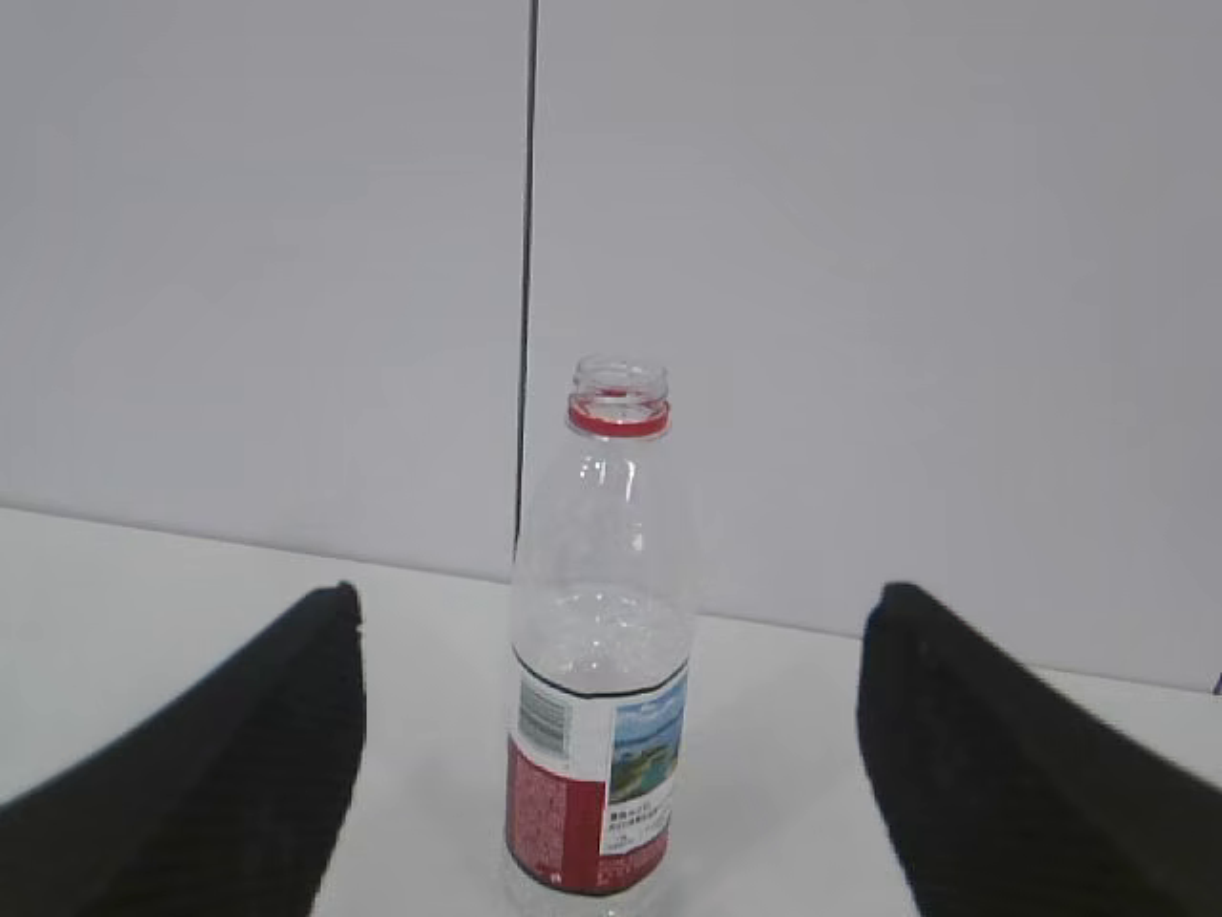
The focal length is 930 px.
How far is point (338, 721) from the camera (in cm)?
10.3
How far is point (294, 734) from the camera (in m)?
0.093
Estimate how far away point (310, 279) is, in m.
0.526
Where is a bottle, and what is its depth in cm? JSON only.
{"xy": [604, 621], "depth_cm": 29.7}
